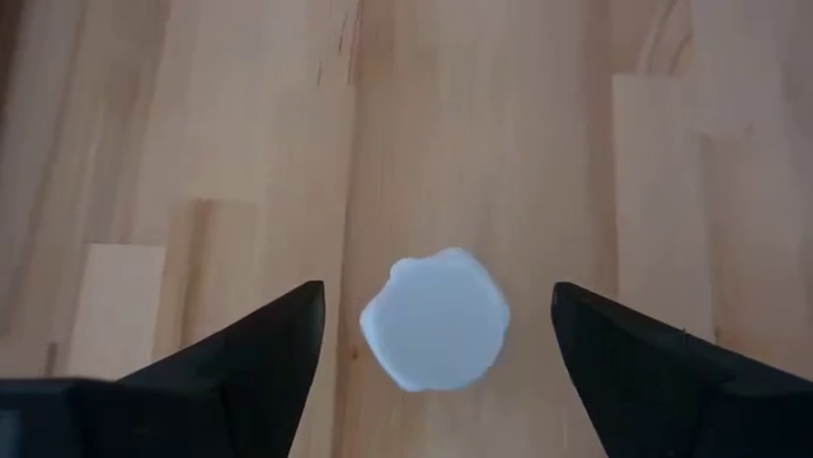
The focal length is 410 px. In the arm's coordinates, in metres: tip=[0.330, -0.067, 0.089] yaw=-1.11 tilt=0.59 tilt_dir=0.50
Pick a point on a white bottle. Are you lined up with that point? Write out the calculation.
White bottle: pixel (433, 319)
Where the gripper would land: (444, 308)
Error right in the picture ≈ -0.003 m
Error up in the picture ≈ -0.004 m
Picture right, in the arm's axes = (cos(yaw), sin(yaw)) = (cos(-1.11), sin(-1.11)) = (0.445, -0.896)
Picture up, in the arm's axes = (-sin(yaw), cos(yaw)) = (0.896, 0.445)
Move = error right × picture right + error up × picture up = -0.003 × (0.445, -0.896) + (-0.004) × (0.896, 0.445) = (-0.005, 0.001) m
New position = tip + move = (0.330, -0.067) + (-0.005, 0.001) = (0.325, -0.066) m
Distance to move = √((-0.005)² + 0.001²) = 0.005 m
Lined up (within 0.02 m)? 0.005 < 0.02, so yes
